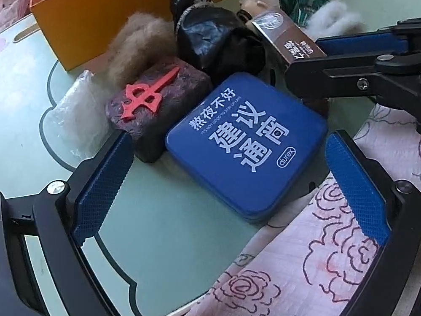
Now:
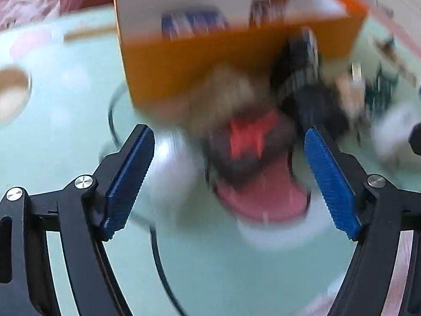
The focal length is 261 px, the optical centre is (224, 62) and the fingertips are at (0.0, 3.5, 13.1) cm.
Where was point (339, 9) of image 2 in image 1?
out of view
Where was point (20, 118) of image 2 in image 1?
out of view
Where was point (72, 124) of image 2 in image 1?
[20, 102]
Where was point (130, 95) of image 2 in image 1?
[60, 63]
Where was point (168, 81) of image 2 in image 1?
[87, 39]
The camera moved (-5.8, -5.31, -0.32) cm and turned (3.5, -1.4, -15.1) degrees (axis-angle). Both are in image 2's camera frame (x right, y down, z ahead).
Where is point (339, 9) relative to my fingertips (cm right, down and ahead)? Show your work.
Same point in image 1: out of view, so can't triangulate
Estimated depth ≈ 28.6 cm
Right of the camera ≈ 13.9 cm
Down from the camera ≈ -6.2 cm
Offset = (right, down, depth) - fingertips = (13.9, -6.2, 28.6) - (0.0, 3.5, 13.1) = (13.9, -9.7, 15.5) cm
Between the fingers? no
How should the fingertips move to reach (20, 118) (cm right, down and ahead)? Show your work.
Same point in image 1: out of view, so can't triangulate
Estimated depth ≈ 17.8 cm
Right of the camera ≈ -18.5 cm
Down from the camera ≈ 5.1 cm
Offset = (right, down, depth) - fingertips = (-18.5, 5.1, 17.8) - (0.0, 3.5, 13.1) = (-18.5, 1.6, 4.7) cm
Between the fingers? no
